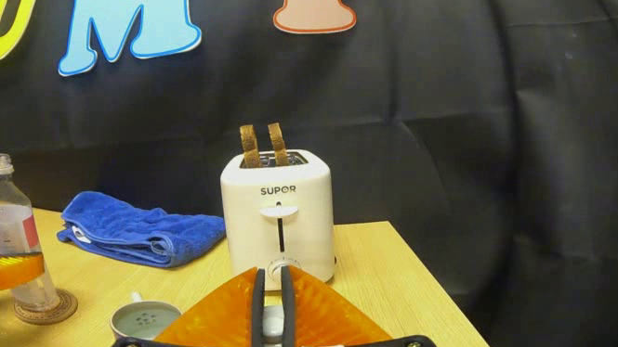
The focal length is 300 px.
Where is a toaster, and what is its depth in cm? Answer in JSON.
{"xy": [278, 197], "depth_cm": 29.0}
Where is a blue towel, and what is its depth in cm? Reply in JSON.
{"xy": [158, 238], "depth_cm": 38.7}
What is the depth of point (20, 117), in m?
0.540
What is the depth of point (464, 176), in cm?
43.7
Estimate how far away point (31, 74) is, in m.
0.530
